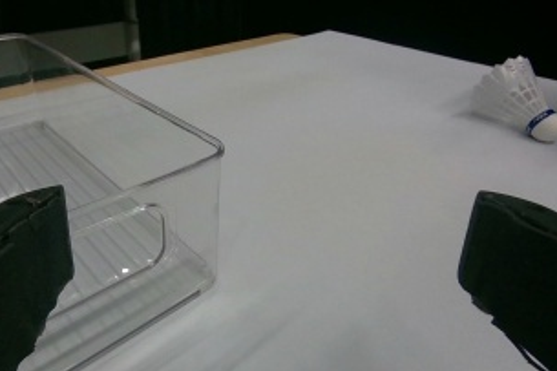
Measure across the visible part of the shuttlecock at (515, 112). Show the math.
True size ≈ 7.2 cm
Opposite edges: (491, 72), (531, 137)
Apparent size = √((531 - 491)² + (137 - 72)²) = 76 px
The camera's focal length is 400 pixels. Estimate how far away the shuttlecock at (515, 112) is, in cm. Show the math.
Depth = focal length × true size / apparent size = 400 × 7.2 / 76 = 37.9 cm
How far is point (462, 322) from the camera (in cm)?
19.2
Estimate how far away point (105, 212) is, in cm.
13.5
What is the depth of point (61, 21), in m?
1.839
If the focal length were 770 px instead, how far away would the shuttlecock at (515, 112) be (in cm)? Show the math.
Depth = focal length × true size / apparent size = 770 × 7.2 / 76 = 72.9 cm
